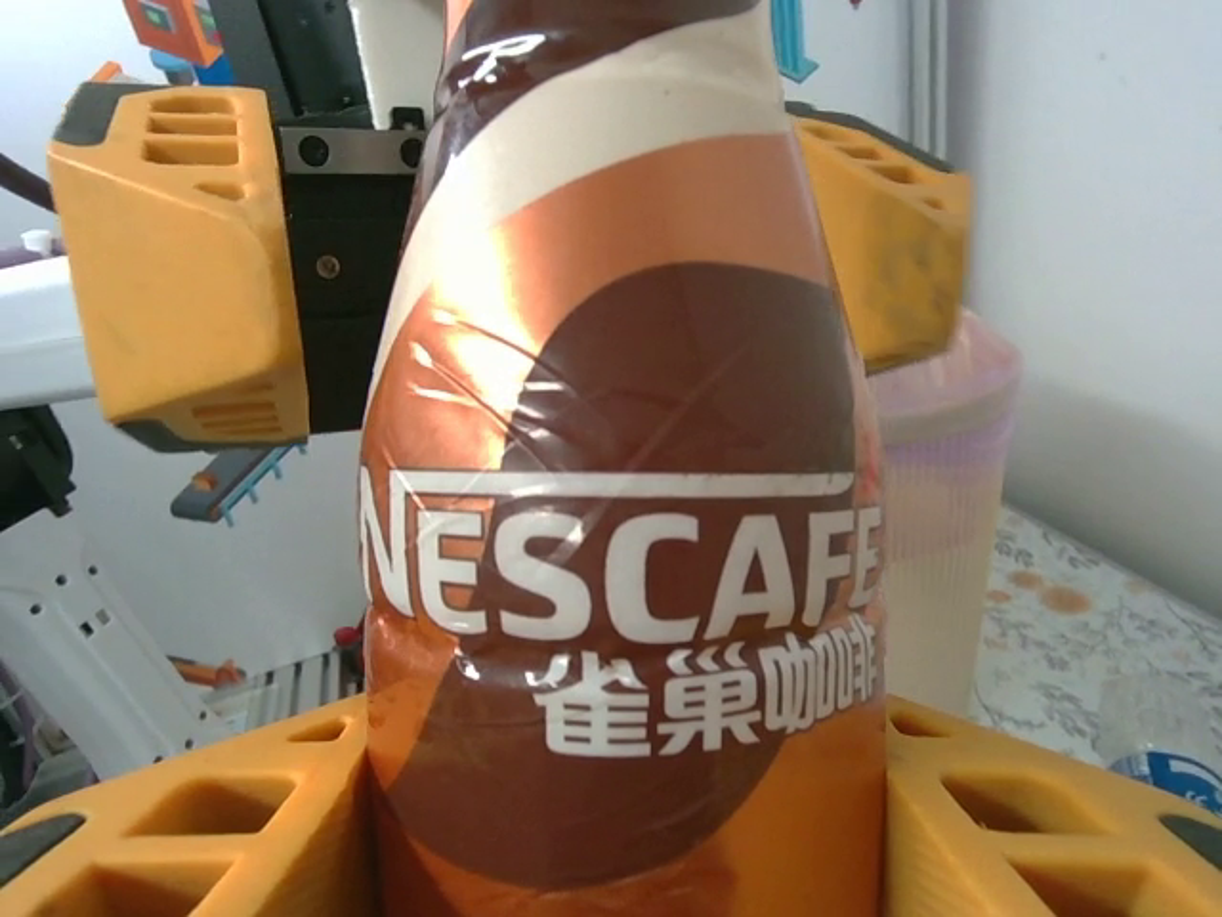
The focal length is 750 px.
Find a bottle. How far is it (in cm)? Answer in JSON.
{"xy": [621, 516], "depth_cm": 6.0}
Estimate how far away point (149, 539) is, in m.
0.710
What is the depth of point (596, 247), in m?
0.061
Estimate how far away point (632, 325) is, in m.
0.061
